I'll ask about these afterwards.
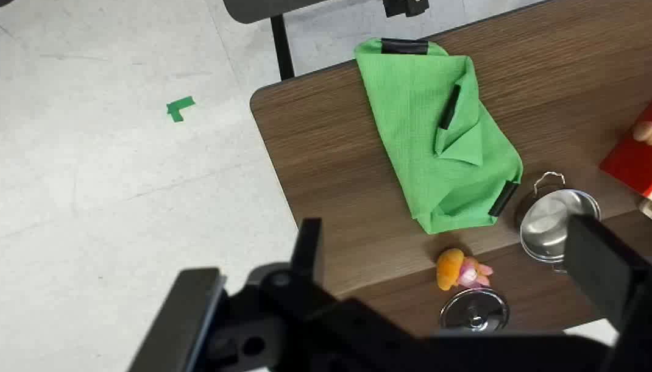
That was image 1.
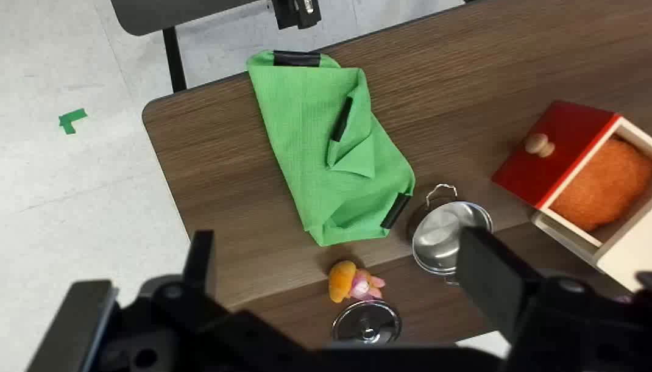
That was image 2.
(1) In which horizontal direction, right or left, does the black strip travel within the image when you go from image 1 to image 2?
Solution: Left.
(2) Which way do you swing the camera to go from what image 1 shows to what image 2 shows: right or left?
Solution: Right.
